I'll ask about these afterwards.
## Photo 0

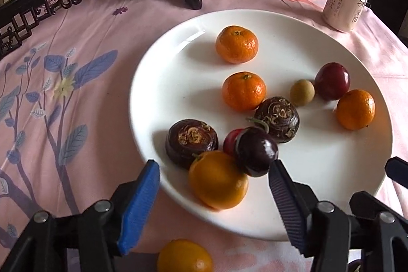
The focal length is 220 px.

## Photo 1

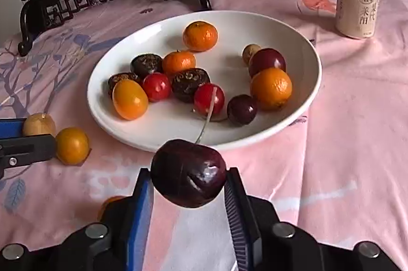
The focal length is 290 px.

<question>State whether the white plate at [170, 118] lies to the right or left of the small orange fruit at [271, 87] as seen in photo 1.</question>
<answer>Left.</answer>
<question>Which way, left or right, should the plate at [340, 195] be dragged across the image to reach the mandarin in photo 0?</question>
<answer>Left.</answer>
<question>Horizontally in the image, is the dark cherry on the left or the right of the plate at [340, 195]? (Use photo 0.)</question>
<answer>Left.</answer>
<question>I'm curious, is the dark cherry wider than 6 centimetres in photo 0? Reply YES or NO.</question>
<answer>NO.</answer>
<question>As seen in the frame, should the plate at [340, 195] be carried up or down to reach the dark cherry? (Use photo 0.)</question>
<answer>Up.</answer>
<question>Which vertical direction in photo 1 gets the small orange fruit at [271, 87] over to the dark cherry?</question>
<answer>Down.</answer>
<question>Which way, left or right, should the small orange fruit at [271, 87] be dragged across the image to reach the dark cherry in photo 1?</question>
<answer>Left.</answer>
